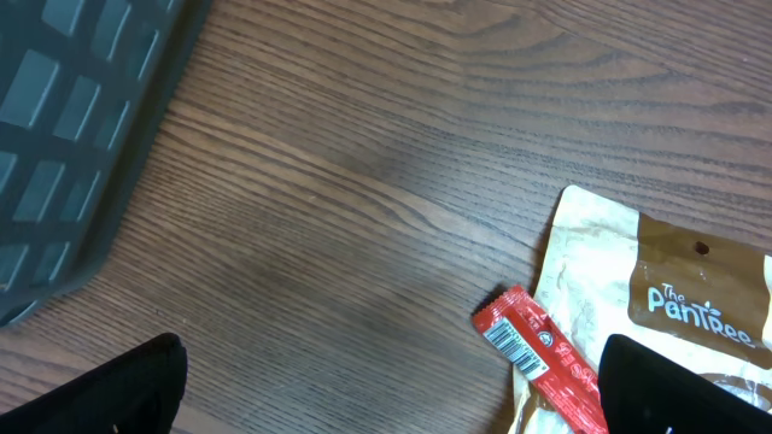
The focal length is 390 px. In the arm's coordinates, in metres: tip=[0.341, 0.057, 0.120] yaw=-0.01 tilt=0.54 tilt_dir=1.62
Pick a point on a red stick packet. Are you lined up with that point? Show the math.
Red stick packet: at (513, 323)
Spot straight below the gripper: (392, 296)
Error right in the image: about 0.064 m
Error up in the image: about -0.012 m
Image right, in the arm's axes = (cos(yaw), sin(yaw)) = (cos(-0.01), sin(-0.01)) = (1.000, -0.010)
Image up, in the arm's axes = (-sin(yaw), cos(yaw)) = (0.010, 1.000)
Move = error right * image right + error up * image up = 0.064 * (1.000, -0.010) + (-0.012) * (0.010, 1.000) = (0.064, -0.013) m
Target = tip + move = (0.341, 0.057) + (0.064, -0.013) = (0.405, 0.044) m
Distance to move = sqrt(0.064^2 + (-0.013)^2) = 0.065 m
Lined up (within 0.02 m)? 0.065 >= 0.02, so no
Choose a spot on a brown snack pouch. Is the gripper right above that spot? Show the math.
Brown snack pouch: at (664, 283)
Spot straight below the gripper: (392, 296)
Error right in the image: about 0.140 m
Error up in the image: about 0.010 m
Image right, in the arm's axes = (cos(yaw), sin(yaw)) = (cos(-0.01), sin(-0.01)) = (1.000, -0.010)
Image up, in the arm's axes = (-sin(yaw), cos(yaw)) = (0.010, 1.000)
Move = error right * image right + error up * image up = 0.140 * (1.000, -0.010) + 0.010 * (0.010, 1.000) = (0.140, 0.009) m
Target = tip + move = (0.341, 0.057) + (0.140, 0.009) = (0.481, 0.066) m
Distance to move = sqrt(0.140^2 + 0.009^2) = 0.140 m
Lined up (within 0.02 m)? 0.140 >= 0.02, so no
